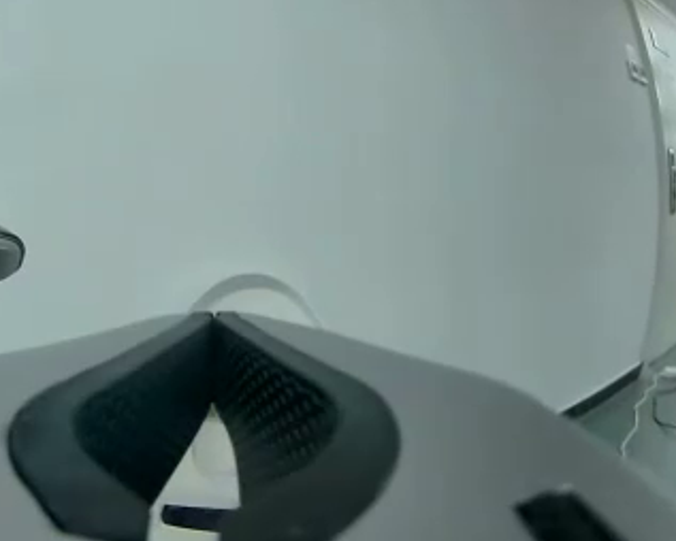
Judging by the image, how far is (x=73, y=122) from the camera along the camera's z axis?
0.500 metres

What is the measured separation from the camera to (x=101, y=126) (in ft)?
1.737

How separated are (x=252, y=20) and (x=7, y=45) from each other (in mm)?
676

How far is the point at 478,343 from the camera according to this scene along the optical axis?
3.397 ft

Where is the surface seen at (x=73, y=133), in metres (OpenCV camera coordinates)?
(-0.585, -0.281, 0.507)

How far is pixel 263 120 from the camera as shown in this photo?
0.671m

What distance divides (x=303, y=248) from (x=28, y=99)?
78.1 cm

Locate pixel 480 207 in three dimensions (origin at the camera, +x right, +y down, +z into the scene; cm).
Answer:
(41.0, -15.6, 94.4)

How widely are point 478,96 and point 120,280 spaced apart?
1.083 m

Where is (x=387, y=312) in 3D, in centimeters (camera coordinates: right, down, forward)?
(12.4, 10.5, 88.8)

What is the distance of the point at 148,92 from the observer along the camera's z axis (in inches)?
21.77

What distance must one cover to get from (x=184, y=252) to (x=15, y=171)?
470mm

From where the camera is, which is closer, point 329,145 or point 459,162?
point 329,145

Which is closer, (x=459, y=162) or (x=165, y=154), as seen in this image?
(x=165, y=154)

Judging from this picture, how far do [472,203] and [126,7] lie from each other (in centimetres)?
106.9

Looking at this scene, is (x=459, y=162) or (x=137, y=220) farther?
(x=459, y=162)

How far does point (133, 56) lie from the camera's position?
515mm

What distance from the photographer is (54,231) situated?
0.543 m

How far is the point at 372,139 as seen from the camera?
0.781 metres

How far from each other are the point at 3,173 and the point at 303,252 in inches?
30.31

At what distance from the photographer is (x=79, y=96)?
1.607 ft
